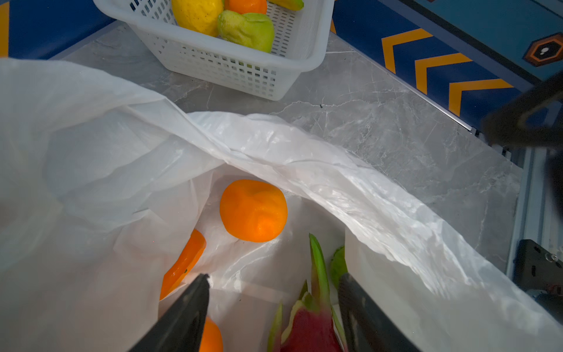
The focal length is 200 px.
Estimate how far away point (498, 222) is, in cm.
31.6
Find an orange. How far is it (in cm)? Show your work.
Position in the image: (253, 207)
Opposite edges: (220, 206), (287, 216)
Span in pixels = sqrt((287 - 220)**2 + (216 - 206)**2) = 68 px
True span ~ 7.3 cm
Depth = focal length * true span / span in pixels = 200 * 7.3 / 68 = 21.5 cm
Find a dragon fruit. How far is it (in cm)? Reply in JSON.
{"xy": [309, 335], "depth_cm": 17.8}
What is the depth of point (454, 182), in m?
0.33
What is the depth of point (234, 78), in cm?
28.3
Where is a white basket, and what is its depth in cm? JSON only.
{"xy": [233, 74], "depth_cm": 27.2}
